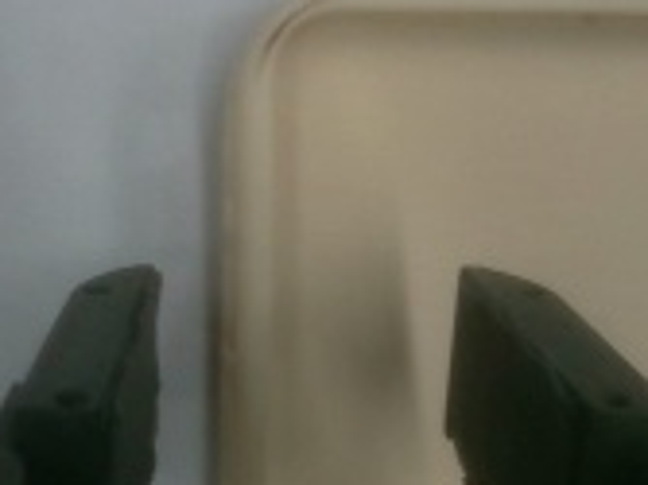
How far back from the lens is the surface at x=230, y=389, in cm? About 11.8 centimeters from the camera.
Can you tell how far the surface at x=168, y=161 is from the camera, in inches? The surface at x=168, y=161 sits about 4.5 inches away.
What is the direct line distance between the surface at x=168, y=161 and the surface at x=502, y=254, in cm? approx 5.0 centimeters
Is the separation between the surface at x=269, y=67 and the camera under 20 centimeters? yes
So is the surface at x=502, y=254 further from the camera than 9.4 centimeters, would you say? yes
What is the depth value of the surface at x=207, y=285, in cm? About 11.6 centimeters from the camera.
